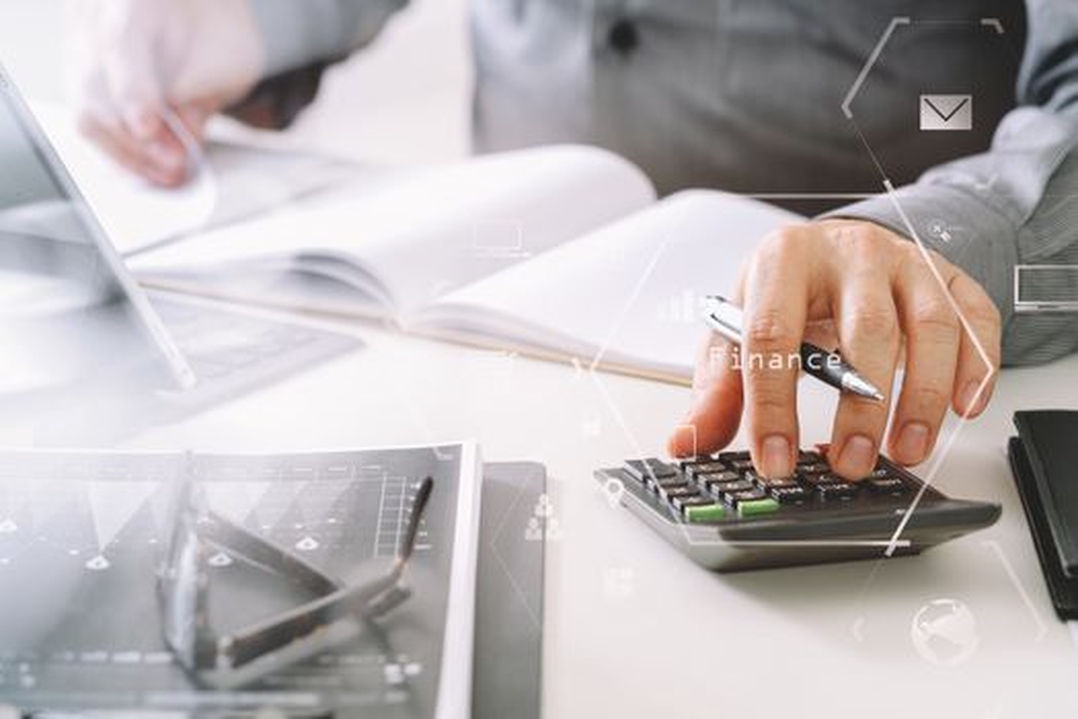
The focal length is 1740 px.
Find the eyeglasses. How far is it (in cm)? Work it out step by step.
Location: (274, 631)
Edge pixels: (161, 604), (405, 586)
Span in the image = sqrt((405 - 161)**2 + (604 - 586)**2) = 245 px
Real span ~ 8.5 cm
Depth = focal length * real span / span in the image = 1740 * 8.5 / 245 = 60.4 cm
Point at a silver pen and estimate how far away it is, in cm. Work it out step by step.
Location: (807, 352)
Edge pixels: (707, 309), (883, 397)
Span in the image = sqrt((883 - 707)**2 + (397 - 309)**2) = 197 px
Real span ~ 8.5 cm
Depth = focal length * real span / span in the image = 1740 * 8.5 / 197 = 75.1 cm
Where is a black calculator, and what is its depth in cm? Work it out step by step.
Location: (789, 510)
Edge pixels: (604, 489), (990, 522)
Span in the image = sqrt((990 - 604)**2 + (522 - 489)**2) = 387 px
Real span ~ 15.0 cm
Depth = focal length * real span / span in the image = 1740 * 15.0 / 387 = 67.4 cm
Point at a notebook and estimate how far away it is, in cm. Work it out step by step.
Location: (495, 257)
Edge pixels: (138, 257), (791, 220)
Span in the image = sqrt((791 - 138)**2 + (257 - 220)**2) = 654 px
Real span ~ 36.0 cm
Depth = focal length * real span / span in the image = 1740 * 36.0 / 654 = 95.8 cm
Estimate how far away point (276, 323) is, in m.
0.933
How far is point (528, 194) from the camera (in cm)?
102.8
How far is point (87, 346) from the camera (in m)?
0.843
